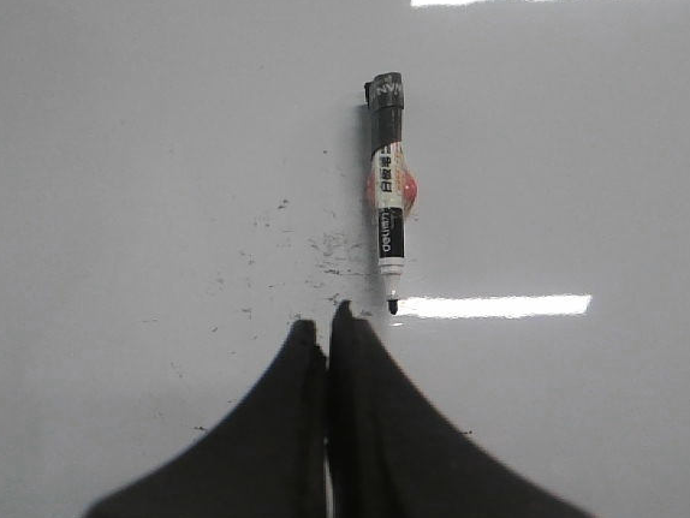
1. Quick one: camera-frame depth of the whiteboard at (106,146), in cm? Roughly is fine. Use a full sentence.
The whiteboard at (106,146) appears at a camera distance of 36 centimetres.
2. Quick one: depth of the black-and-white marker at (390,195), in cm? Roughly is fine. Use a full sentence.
The black-and-white marker at (390,195) appears at a camera distance of 33 centimetres.
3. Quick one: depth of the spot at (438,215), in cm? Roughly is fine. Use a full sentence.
The spot at (438,215) appears at a camera distance of 35 centimetres.
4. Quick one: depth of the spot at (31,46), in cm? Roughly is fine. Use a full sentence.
The spot at (31,46) appears at a camera distance of 37 centimetres.
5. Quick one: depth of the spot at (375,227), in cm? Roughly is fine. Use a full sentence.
The spot at (375,227) appears at a camera distance of 35 centimetres.
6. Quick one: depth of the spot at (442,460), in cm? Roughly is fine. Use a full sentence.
The spot at (442,460) appears at a camera distance of 7 centimetres.
